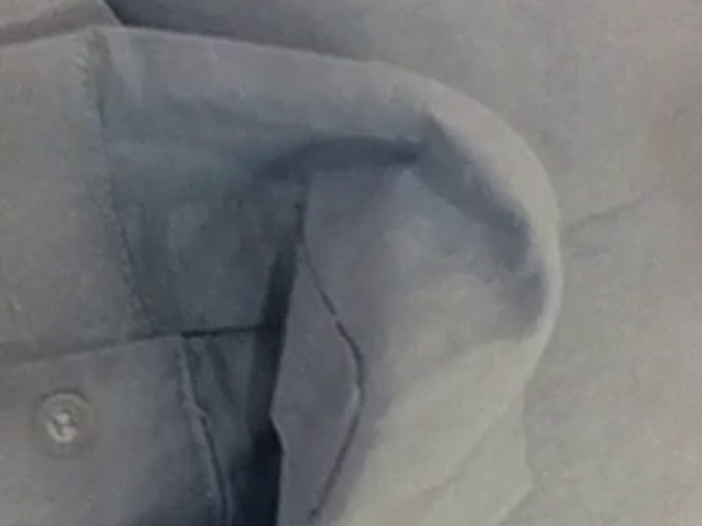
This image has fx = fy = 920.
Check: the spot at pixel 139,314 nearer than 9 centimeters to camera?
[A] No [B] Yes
A
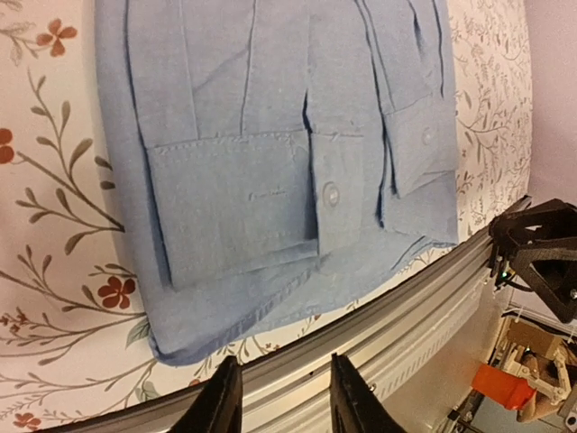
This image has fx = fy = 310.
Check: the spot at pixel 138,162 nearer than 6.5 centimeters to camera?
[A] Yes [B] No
B
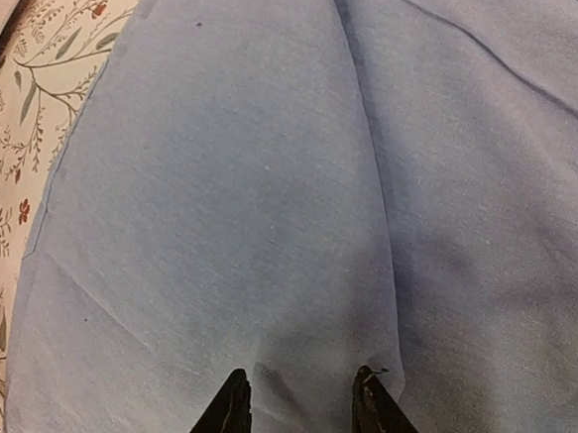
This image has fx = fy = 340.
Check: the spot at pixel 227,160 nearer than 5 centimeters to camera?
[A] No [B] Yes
A
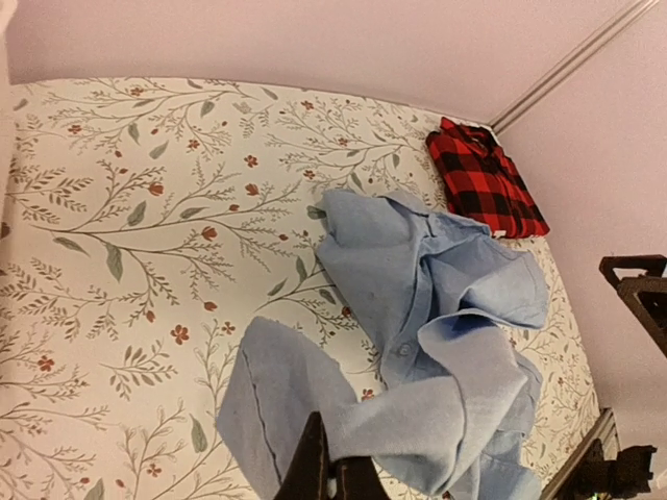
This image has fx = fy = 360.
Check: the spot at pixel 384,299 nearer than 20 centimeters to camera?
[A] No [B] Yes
A
